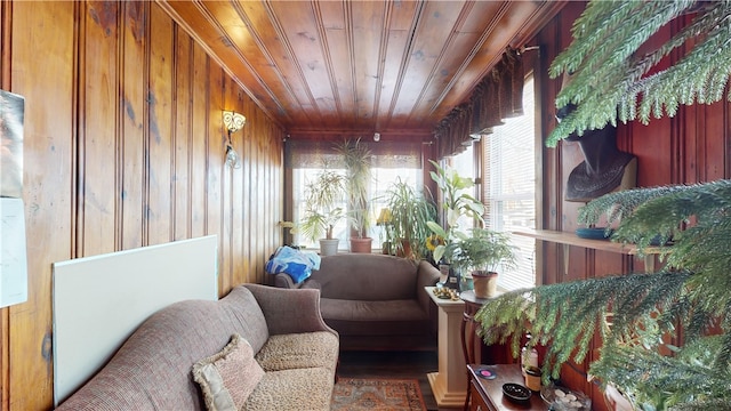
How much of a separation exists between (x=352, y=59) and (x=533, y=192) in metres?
1.58

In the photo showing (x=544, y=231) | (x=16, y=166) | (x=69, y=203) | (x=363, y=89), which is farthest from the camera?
(x=363, y=89)

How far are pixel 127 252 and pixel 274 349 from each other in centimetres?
120

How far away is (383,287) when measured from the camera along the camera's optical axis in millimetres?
3346

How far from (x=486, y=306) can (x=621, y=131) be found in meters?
1.17

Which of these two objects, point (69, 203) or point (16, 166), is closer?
point (16, 166)

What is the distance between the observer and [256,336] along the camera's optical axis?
2.07 metres

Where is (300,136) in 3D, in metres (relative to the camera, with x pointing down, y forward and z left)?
(-0.99, 4.12, 0.93)

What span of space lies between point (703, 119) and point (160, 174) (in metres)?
2.31

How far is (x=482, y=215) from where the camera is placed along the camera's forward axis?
2.63 meters

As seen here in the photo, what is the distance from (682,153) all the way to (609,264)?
1.61 feet

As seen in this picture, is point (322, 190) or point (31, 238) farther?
point (322, 190)

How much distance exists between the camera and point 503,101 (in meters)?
1.92

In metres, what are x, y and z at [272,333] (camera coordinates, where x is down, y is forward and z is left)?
(1.04, 2.33, 0.76)

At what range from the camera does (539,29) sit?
165cm

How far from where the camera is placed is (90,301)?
3.86ft

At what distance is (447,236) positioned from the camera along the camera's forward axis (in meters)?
2.54

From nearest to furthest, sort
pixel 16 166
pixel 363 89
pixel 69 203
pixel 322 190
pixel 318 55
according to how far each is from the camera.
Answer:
pixel 16 166 < pixel 69 203 < pixel 318 55 < pixel 363 89 < pixel 322 190

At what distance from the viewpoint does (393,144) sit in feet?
13.5

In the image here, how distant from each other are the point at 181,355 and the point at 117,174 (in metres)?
0.90

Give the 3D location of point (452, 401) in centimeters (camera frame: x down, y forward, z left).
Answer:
(144, 211, -64)

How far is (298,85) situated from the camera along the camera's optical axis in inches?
103

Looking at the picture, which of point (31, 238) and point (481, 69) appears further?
point (481, 69)
